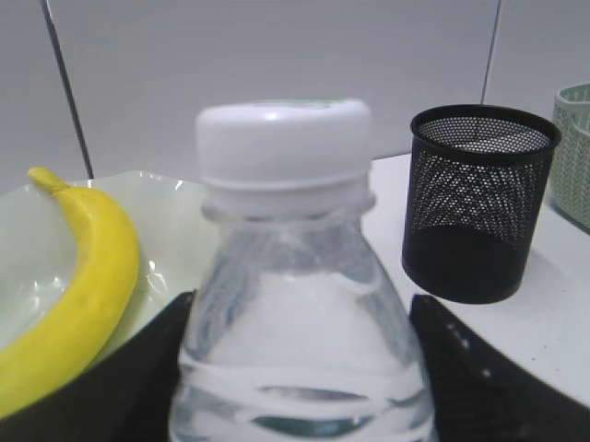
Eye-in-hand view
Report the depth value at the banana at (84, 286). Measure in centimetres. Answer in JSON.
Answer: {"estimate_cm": 24.8}
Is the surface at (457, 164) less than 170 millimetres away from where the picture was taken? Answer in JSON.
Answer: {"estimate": false}
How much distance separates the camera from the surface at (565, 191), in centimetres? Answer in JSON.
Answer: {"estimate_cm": 35.6}
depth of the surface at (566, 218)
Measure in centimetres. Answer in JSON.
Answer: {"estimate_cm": 36.3}
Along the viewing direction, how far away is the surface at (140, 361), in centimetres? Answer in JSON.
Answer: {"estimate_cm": 8.4}
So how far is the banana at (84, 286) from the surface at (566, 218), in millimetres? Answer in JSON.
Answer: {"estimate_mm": 351}
